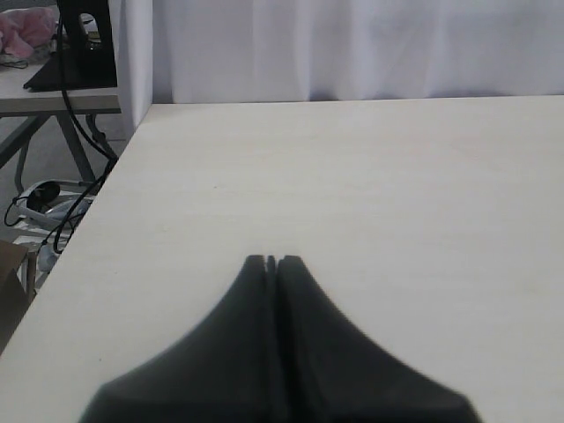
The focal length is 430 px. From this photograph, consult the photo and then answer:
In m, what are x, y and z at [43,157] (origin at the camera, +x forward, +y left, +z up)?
(1.830, 0.989, 0.145)

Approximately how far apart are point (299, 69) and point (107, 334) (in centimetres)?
45.1

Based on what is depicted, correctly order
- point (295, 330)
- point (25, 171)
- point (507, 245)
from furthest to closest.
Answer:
point (25, 171) > point (507, 245) > point (295, 330)

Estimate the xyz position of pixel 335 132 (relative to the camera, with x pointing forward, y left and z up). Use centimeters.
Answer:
(58.1, -7.4, 8.0)

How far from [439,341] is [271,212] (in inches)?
7.91

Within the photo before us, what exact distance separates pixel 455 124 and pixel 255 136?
0.266 m

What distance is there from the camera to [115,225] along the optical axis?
43.9 centimetres

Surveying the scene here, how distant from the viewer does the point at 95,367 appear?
0.303 meters

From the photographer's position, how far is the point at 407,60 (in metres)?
0.624

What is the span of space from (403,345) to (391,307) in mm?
34

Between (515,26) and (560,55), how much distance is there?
81 mm

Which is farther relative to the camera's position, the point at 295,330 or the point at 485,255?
the point at 485,255

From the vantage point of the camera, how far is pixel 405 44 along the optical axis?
0.613m

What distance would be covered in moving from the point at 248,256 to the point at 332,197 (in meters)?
0.121

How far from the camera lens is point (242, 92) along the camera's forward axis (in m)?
0.659

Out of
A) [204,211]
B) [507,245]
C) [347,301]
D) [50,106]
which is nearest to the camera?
[347,301]

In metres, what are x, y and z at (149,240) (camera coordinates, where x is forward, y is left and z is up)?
(0.417, 0.126, -0.046)

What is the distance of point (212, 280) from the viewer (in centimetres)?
36.7

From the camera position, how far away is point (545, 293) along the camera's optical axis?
0.335 m

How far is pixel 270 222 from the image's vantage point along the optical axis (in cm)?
43.0

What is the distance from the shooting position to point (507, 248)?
1.246 feet

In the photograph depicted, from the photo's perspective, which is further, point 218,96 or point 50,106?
point 50,106
